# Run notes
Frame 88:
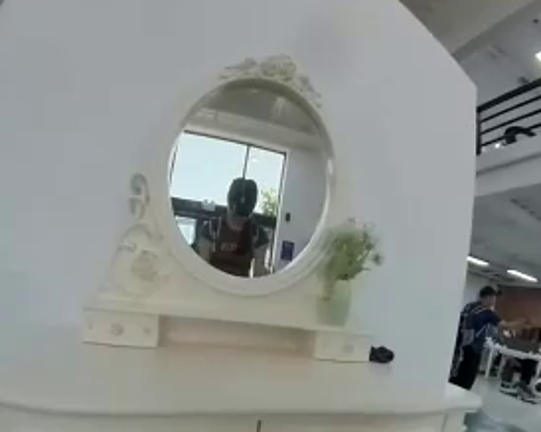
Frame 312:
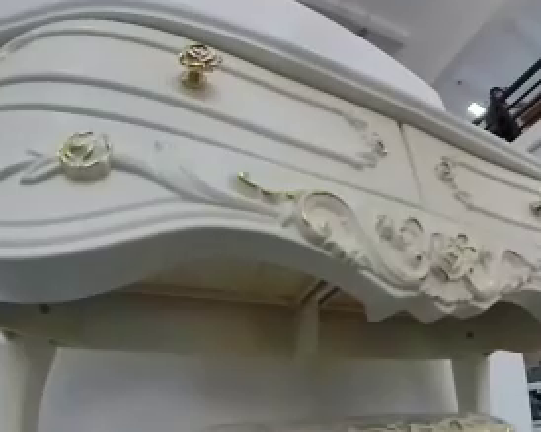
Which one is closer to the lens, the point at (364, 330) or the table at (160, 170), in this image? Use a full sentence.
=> Looking at the point at (364, 330) and the table at (160, 170), the camera sits closer to the table at (160, 170).
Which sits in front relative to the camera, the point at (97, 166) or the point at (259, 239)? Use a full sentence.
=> Measured from the camera, the closer of the point at (97, 166) and the point at (259, 239) is the point at (97, 166).
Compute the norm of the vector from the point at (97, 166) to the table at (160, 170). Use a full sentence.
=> In the real scene, the point at (97, 166) and the table at (160, 170) are separated by 3.2 cm, point to point.
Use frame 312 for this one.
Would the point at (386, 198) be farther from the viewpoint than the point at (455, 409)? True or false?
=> false
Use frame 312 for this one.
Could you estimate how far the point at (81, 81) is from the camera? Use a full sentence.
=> Seen from the camera, the point at (81, 81) lies at a depth of 18.1 cm.
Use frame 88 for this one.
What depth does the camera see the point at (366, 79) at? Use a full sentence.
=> From where the picture was taken, the point at (366, 79) is about 102.0 cm away.
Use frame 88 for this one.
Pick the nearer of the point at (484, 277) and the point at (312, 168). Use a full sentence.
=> Of the point at (312, 168) and the point at (484, 277), the one nearer the lens is the point at (312, 168).
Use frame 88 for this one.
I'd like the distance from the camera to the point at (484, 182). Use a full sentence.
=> The point at (484, 182) has a depth from the camera of 308.9 cm.
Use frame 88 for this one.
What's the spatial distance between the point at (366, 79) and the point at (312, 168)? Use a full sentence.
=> The point at (312, 168) lies at a distance from the point at (366, 79) of about 40.0 cm.
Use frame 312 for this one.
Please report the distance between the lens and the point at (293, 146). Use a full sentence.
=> The range from the camera to the point at (293, 146) is 22.6 cm.
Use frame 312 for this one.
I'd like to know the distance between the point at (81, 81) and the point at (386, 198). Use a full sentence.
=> The distance from the point at (81, 81) to the point at (386, 198) is 22.6 cm.
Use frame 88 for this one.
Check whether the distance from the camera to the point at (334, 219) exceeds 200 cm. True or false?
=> false
